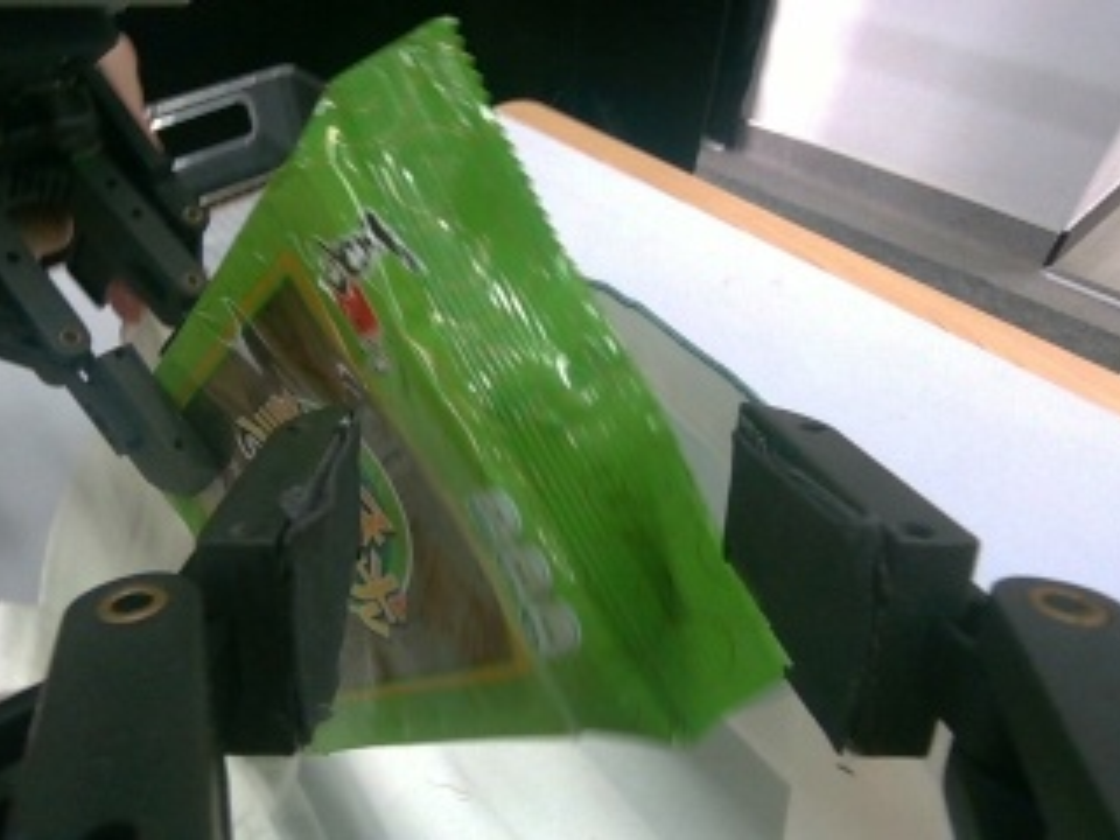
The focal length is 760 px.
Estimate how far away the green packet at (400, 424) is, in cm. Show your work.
Physical size ≈ 11.5 cm
Edge pixels: (271, 183), (564, 729)
Apparent size = √((564 − 271)² + (729 − 183)²) = 620 px
Distance = focal length × physical size ÷ apparent size = 760 × 11.5 ÷ 620 = 14.1 cm
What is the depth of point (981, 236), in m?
1.559
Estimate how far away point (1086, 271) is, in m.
1.456
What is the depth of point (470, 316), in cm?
13.4
